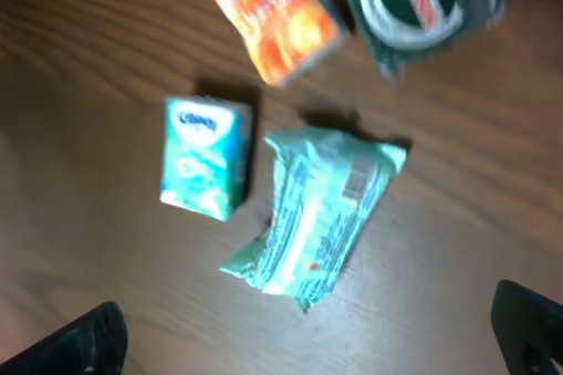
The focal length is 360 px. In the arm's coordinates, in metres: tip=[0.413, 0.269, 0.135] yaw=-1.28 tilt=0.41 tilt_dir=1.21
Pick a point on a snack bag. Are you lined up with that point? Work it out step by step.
Snack bag: pixel (290, 27)
Where the gripper would land: (369, 213)
Gap right in the image ≈ -0.042 m
Gap up in the image ≈ 0.102 m
Image right, in the arm's axes = (cos(yaw), sin(yaw)) = (cos(-1.28), sin(-1.28)) = (0.287, -0.958)
Image up, in the arm's axes = (-sin(yaw), cos(yaw)) = (0.958, 0.287)
Move = gap right * image right + gap up * image up = -0.042 * (0.287, -0.958) + 0.102 * (0.958, 0.287) = (0.086, 0.070) m
Target = tip + move = (0.413, 0.269) + (0.086, 0.070) = (0.499, 0.339) m
Distance to move = sqrt(0.086^2 + 0.070^2) = 0.111 m
Lined up (within 0.02 m)? 0.111 >= 0.02, so no
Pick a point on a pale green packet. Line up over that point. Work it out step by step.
Pale green packet: pixel (336, 169)
Where the gripper would land: (369, 213)
Gap right in the image ≈ -0.017 m
Gap up in the image ≈ 0.027 m
Image right, in the arm's axes = (cos(yaw), sin(yaw)) = (cos(-1.28), sin(-1.28)) = (0.287, -0.958)
Image up, in the arm's axes = (-sin(yaw), cos(yaw)) = (0.958, 0.287)
Move = gap right * image right + gap up * image up = -0.017 * (0.287, -0.958) + 0.027 * (0.958, 0.287) = (0.021, 0.024) m
Target = tip + move = (0.413, 0.269) + (0.021, 0.024) = (0.434, 0.293) m
Distance to move = sqrt(0.021^2 + 0.024^2) = 0.032 m
Lined up to begin with (within 0.02 m)? 0.032 >= 0.02, so no
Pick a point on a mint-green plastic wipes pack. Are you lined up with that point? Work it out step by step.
Mint-green plastic wipes pack: pixel (208, 122)
Where the gripper would land: (369, 213)
Gap right in the image ≈ -0.098 m
Gap up in the image ≈ 0.052 m
Image right, in the arm's axes = (cos(yaw), sin(yaw)) = (cos(-1.28), sin(-1.28)) = (0.287, -0.958)
Image up, in the arm's axes = (-sin(yaw), cos(yaw)) = (0.958, 0.287)
Move = gap right * image right + gap up * image up = -0.098 * (0.287, -0.958) + 0.052 * (0.958, 0.287) = (0.022, 0.109) m
Target = tip + move = (0.413, 0.269) + (0.022, 0.109) = (0.435, 0.378) m
Distance to move = sqrt(0.022^2 + 0.109^2) = 0.111 m
Lined up (within 0.02 m)? 0.111 >= 0.02, so no
